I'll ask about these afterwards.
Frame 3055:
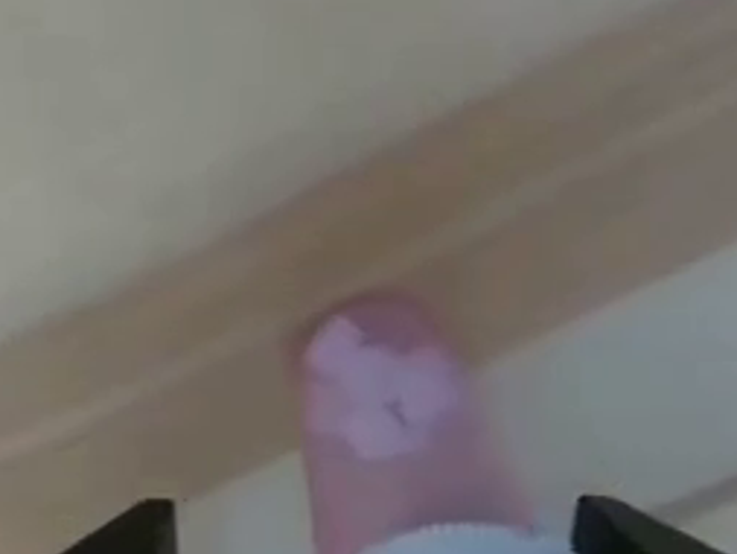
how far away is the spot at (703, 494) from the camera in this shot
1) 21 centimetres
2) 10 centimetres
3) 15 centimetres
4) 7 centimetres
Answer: 3
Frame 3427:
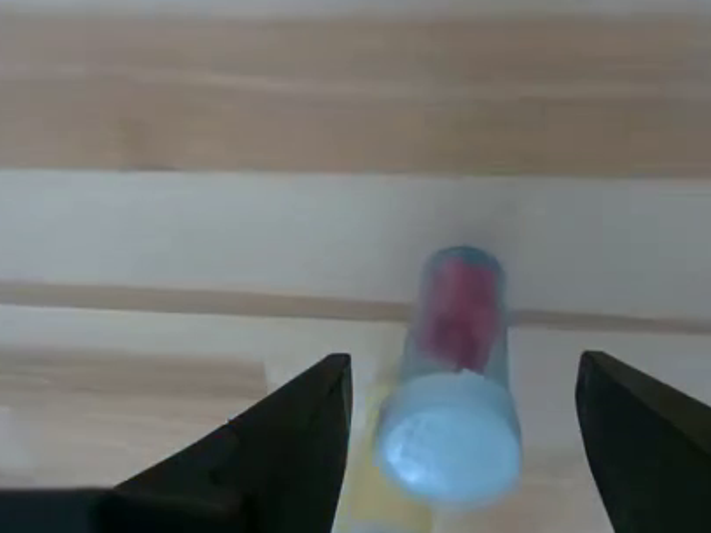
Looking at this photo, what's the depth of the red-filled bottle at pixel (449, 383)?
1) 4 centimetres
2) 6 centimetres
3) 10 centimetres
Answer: 3
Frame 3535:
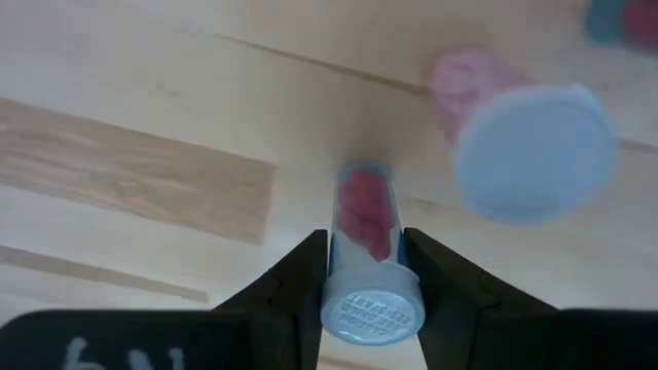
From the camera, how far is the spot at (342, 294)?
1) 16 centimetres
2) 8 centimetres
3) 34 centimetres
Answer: 2
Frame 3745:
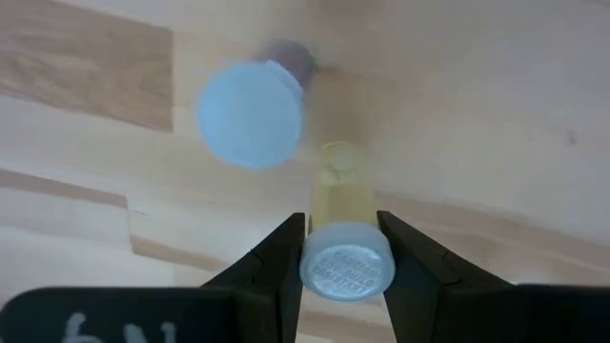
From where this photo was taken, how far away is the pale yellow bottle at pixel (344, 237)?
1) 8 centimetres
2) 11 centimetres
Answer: 1
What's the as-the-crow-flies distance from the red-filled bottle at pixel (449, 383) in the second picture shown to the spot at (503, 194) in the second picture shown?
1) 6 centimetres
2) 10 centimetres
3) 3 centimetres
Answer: 1
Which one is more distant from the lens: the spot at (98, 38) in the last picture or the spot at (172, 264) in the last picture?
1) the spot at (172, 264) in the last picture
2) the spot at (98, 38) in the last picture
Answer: 1
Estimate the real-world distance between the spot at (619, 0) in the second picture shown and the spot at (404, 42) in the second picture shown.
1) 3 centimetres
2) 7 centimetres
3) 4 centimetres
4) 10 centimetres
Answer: 3
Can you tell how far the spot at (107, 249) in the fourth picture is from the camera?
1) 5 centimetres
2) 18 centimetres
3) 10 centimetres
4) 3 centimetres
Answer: 2
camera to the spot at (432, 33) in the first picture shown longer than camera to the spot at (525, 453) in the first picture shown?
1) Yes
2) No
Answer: 2
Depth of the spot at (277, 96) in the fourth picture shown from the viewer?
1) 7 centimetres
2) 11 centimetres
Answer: 1
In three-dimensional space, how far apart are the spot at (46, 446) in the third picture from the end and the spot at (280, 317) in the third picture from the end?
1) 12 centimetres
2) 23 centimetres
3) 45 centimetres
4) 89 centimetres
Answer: 1
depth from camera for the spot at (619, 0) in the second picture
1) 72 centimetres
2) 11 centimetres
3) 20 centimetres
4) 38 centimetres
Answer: 2
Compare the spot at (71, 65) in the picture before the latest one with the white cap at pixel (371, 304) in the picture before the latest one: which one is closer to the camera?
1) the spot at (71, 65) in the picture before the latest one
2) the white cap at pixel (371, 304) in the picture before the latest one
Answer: 2
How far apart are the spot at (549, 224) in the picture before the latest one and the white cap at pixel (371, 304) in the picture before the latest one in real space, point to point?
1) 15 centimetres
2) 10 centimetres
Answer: 2
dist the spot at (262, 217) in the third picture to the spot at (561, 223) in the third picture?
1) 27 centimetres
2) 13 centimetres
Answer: 2
